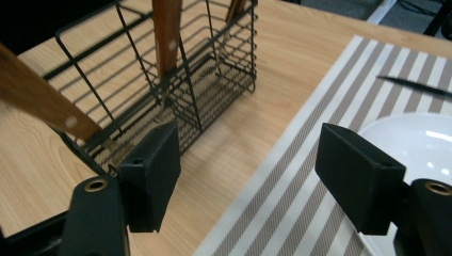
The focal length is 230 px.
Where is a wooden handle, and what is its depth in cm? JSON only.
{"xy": [27, 93], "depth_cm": 8.8}
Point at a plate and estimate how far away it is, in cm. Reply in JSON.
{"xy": [412, 136], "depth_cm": 25.1}
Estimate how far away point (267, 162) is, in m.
0.258
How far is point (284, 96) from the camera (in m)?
0.316
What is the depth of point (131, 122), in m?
0.299
